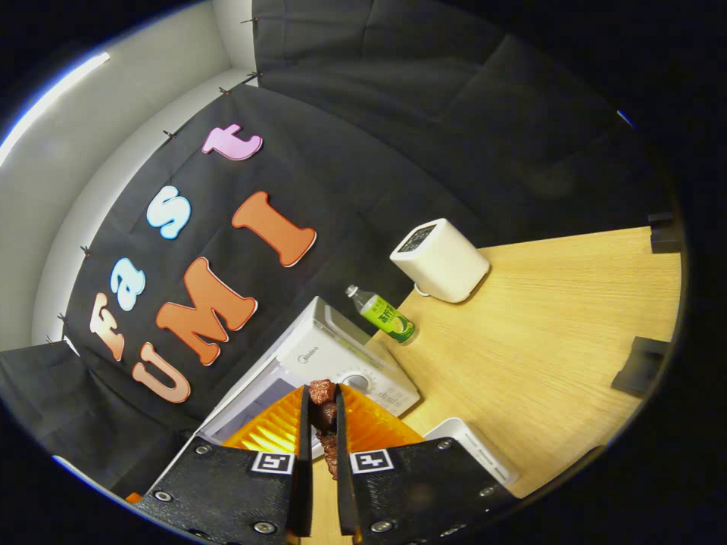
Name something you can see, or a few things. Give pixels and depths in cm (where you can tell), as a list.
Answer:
- green bottle (385, 314): 54.0 cm
- white tray (476, 452)
- microwave (324, 356): 30.8 cm
- white appliance (440, 261): 46.3 cm

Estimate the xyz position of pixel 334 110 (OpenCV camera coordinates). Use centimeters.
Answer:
(-8.2, -77.7, 80.0)

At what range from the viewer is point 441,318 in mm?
520

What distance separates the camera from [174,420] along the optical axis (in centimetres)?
71.4

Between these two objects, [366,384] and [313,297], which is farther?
[313,297]

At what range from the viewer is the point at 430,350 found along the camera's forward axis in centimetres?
45.5

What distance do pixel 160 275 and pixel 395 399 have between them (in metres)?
0.941

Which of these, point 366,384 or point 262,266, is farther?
point 262,266

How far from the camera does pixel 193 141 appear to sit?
0.748 m

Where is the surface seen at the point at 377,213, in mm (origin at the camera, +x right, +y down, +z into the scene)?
(57, -246, 866)

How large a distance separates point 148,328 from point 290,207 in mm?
821

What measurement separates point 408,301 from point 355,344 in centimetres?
41.7

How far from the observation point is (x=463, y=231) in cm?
90.5

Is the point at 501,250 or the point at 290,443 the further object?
the point at 501,250

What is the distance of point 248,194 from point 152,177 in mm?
531

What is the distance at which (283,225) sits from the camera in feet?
2.670

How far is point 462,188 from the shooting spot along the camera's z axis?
2.667 feet

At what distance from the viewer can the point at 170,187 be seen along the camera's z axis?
718mm
